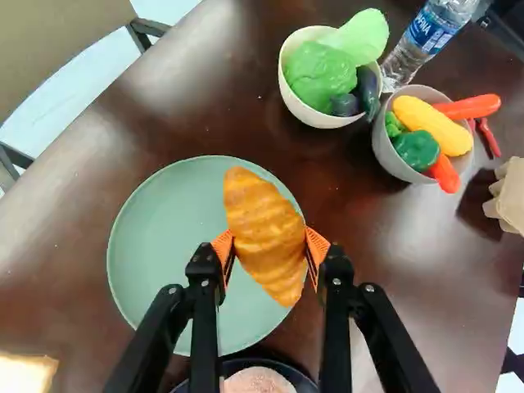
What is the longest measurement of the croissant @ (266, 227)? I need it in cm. Best guess, 13.0 cm.
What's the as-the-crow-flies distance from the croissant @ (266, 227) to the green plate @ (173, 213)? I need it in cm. About 17.5 cm apart.
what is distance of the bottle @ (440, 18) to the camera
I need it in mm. Estimated at 259 mm.
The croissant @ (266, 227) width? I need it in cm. That'd be about 6.2 cm.
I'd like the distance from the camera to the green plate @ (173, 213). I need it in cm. It's about 27.3 cm away.
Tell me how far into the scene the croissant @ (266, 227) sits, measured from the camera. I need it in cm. The croissant @ (266, 227) sits about 15.8 cm away.
